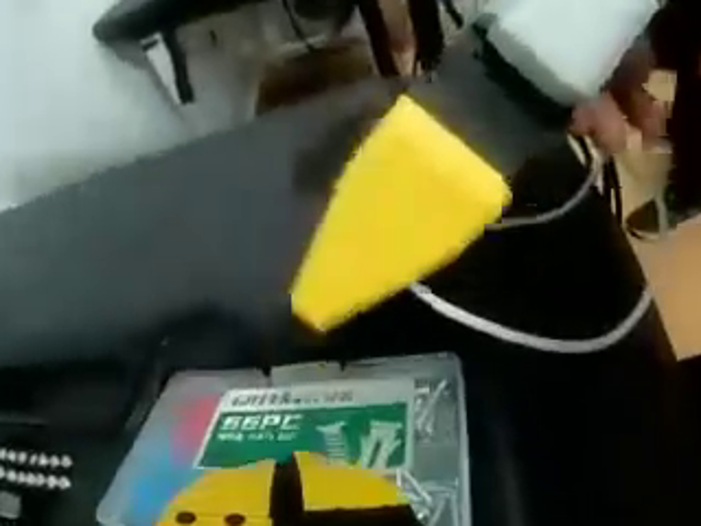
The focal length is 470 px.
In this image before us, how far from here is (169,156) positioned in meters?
0.306

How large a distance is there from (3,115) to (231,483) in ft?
2.605

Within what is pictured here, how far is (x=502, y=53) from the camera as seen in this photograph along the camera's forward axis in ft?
0.255

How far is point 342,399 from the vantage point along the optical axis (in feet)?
0.473

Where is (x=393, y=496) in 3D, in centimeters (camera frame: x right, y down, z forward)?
(1.0, 4.7, 8.6)

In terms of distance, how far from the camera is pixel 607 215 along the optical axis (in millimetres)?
169

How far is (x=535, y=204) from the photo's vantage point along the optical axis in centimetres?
18.3

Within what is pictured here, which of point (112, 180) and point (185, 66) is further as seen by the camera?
point (185, 66)

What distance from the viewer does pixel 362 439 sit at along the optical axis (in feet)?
0.434

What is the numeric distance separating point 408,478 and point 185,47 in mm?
1154

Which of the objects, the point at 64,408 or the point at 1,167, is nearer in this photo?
the point at 64,408

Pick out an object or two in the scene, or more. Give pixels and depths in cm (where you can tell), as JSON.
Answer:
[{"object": "clear plastic case", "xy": [351, 415]}, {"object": "black toolbox", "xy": [64, 307], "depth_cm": 21.4}]

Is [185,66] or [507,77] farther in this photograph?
[185,66]

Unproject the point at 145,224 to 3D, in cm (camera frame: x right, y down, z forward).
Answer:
(-11.9, -2.2, 25.1)

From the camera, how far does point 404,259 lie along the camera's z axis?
0.280 feet

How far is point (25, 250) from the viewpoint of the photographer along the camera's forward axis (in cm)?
28.2

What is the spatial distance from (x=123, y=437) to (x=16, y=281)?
7.02 inches

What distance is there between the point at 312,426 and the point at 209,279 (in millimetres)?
94
